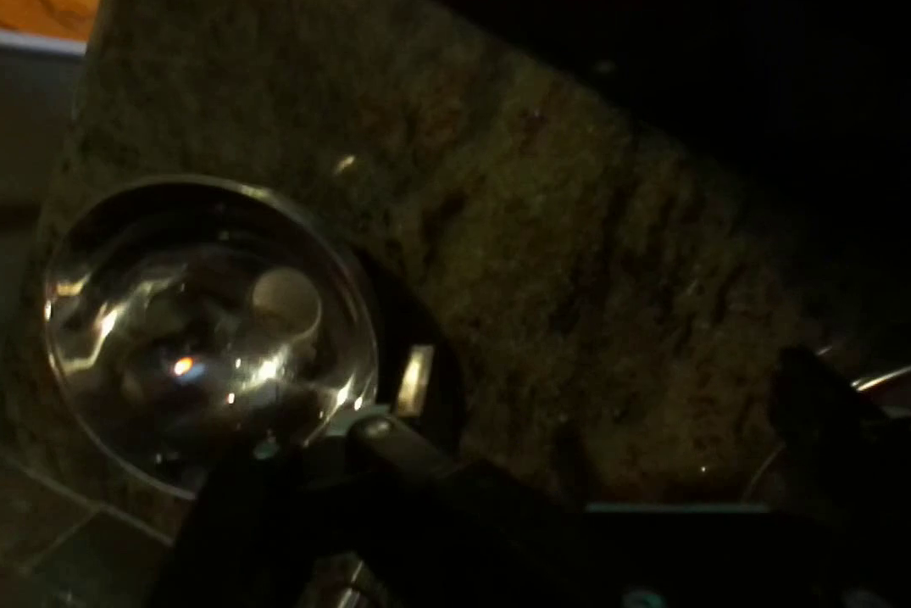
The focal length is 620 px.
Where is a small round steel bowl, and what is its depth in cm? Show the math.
Position in the image: (210, 337)
Edge pixels: (60, 389), (350, 251)
Apparent span = sqrt((350 - 60)^2 + (389 - 251)^2) = 321 px
Physical span ≈ 11.1 cm
Depth = focal length * physical span / apparent span = 620 * 11.1 / 321 = 21.4 cm
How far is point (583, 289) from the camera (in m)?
0.25
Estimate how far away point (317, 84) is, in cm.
23.9
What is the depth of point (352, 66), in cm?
23.5
